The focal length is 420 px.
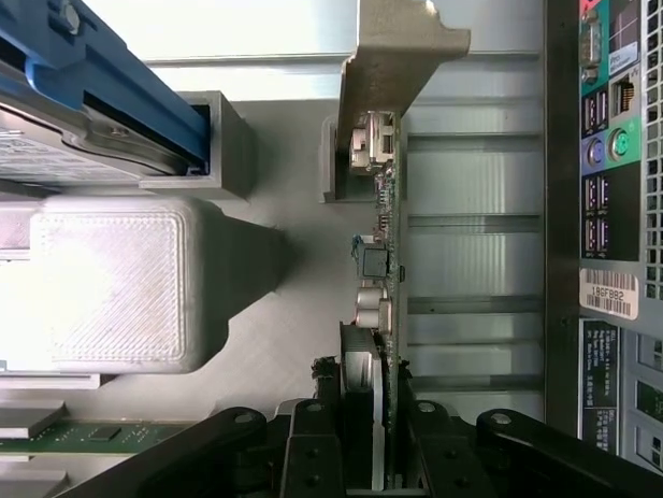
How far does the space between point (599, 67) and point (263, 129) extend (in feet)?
0.49

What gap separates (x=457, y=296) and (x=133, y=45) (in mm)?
204

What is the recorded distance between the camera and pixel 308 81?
0.686 feet

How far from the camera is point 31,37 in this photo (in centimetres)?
7.2

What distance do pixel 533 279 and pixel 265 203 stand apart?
0.14m

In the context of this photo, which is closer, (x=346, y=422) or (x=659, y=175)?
(x=346, y=422)

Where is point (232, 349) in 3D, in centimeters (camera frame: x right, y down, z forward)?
(-4.8, 4.9, 20.7)

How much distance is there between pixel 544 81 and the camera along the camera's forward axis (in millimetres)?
190

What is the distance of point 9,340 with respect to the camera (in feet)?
0.63

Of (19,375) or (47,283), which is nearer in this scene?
(47,283)

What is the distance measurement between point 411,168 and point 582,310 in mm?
102

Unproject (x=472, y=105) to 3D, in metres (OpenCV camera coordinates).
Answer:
(0.069, -0.070, 0.206)

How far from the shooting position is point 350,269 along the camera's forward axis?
0.674 ft

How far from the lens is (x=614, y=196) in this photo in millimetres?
167

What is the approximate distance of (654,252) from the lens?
0.481 ft

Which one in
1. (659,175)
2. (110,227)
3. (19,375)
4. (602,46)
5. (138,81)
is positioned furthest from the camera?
(19,375)

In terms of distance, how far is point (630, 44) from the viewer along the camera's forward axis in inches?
6.19
